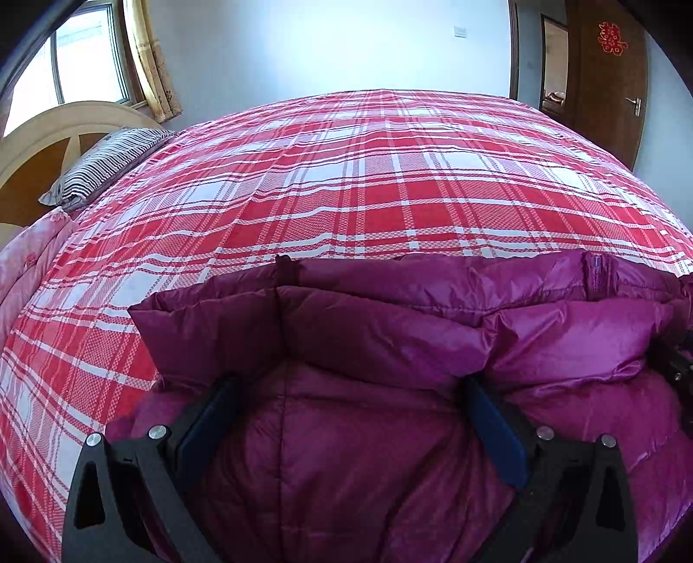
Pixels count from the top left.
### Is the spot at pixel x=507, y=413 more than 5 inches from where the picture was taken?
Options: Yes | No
No

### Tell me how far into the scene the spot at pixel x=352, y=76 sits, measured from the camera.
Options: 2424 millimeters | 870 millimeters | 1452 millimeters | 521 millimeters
1452 millimeters

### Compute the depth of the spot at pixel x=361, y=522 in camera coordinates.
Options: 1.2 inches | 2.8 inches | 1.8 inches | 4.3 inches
2.8 inches

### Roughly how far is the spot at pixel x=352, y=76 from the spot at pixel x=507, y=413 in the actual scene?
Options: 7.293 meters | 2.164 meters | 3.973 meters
2.164 meters

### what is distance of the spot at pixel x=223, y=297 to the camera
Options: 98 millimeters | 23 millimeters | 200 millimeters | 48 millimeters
98 millimeters

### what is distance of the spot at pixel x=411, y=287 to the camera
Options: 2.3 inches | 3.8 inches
3.8 inches

